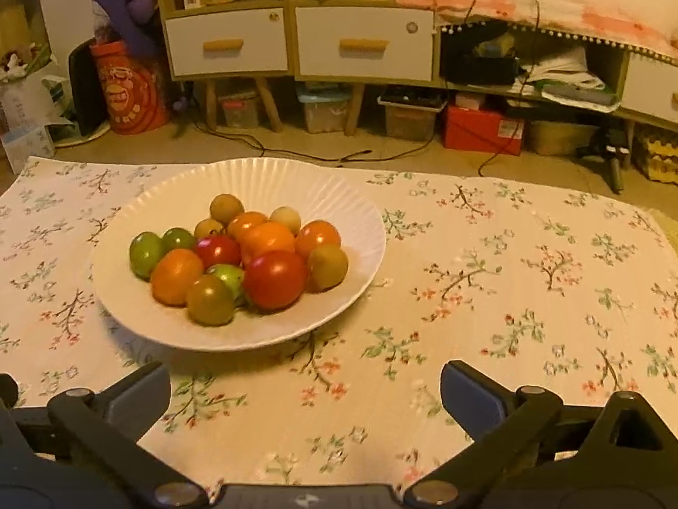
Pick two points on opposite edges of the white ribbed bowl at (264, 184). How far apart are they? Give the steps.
Real span ≈ 20.4 cm
Edge pixels: (93, 286), (382, 223)
Span in the image = √((382 - 93)² + (286 - 223)²) = 296 px
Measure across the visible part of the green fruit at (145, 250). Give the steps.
Real span ≈ 3.0 cm
Edge pixels: (133, 271), (156, 234)
Span in the image = √((156 - 133)² + (271 - 234)²) = 44 px
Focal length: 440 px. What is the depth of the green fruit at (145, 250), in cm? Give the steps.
Depth = focal length × real span / span in the image = 440 × 3.0 / 44 = 30.0 cm
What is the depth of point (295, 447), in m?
0.221
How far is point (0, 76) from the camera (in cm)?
121.9
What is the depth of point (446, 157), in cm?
111.2
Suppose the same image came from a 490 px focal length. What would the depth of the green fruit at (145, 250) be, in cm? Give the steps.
Depth = focal length × real span / span in the image = 490 × 3.0 / 44 = 33.4 cm
